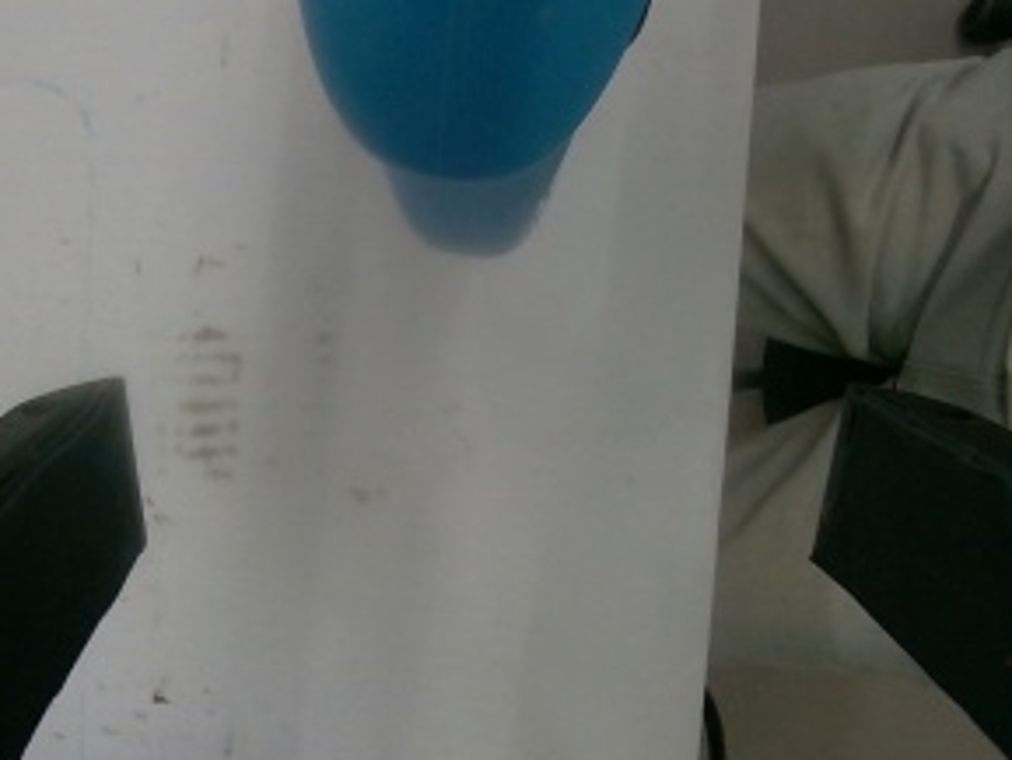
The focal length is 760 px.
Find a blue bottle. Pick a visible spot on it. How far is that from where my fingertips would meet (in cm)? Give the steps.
Where the fingertips would meet: at (468, 436), depth ≈ 11.4 cm
Blue bottle: at (467, 54), depth ≈ 9.7 cm
Ahead = object depth − fingertip depth = 9.7 − 11.4 = -1.7 cm
Right of the fingertips ≈ -0.1 cm
Down from the fingertips ≈ -5.0 cm
Straight-line distance = √(ahead² + right² + down²) = √((-1.7)² + (-0.1)² + (-5.0)²) = 5.3 cm
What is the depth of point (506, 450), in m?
0.347
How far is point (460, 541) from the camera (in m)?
0.352
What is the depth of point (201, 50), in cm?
35.3
